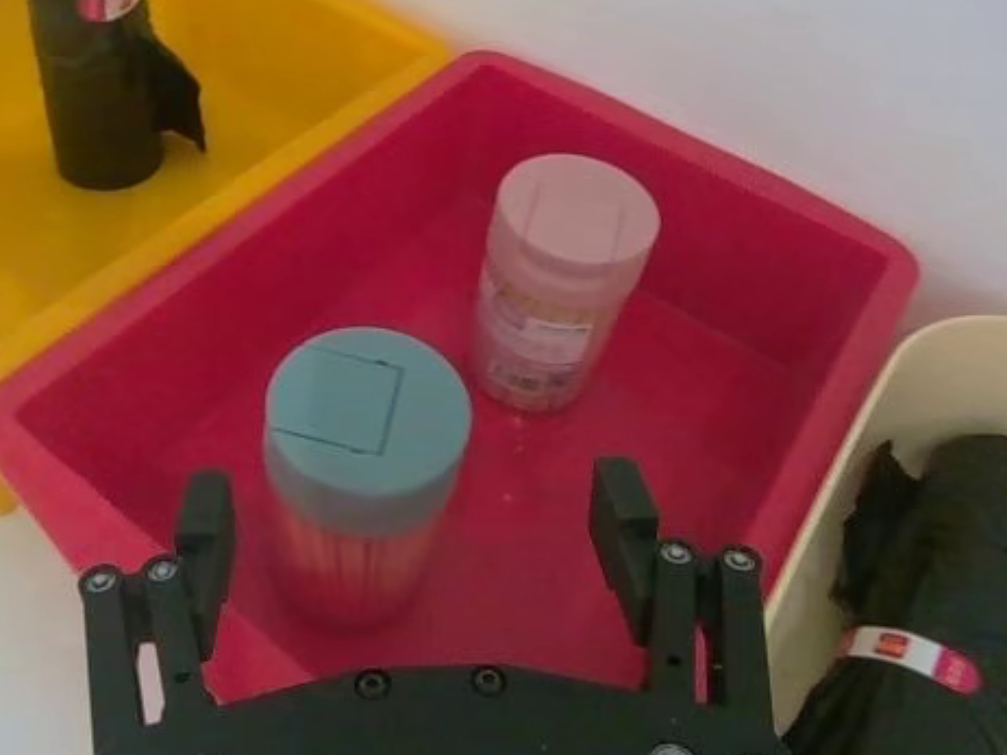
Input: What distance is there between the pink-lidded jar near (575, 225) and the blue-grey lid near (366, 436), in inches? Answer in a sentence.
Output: The actual distance between the pink-lidded jar near (575, 225) and the blue-grey lid near (366, 436) is close to 3.9 inches.
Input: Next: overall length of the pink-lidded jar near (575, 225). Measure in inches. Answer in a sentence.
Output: The actual length of the pink-lidded jar near (575, 225) is close to 3.5 inches.
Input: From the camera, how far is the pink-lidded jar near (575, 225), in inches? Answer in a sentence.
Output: Looking through the camera, the pink-lidded jar near (575, 225) is about 10.1 inches away.
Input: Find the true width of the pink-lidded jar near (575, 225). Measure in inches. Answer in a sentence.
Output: From the image, the width of the pink-lidded jar near (575, 225) is estimated at 1.7 inches.
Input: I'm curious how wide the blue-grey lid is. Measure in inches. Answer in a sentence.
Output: In reality, the blue-grey lid is 1.9 inches wide.
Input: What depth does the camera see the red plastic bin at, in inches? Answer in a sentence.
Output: The red plastic bin has a depth from the camera of 12.6 inches.
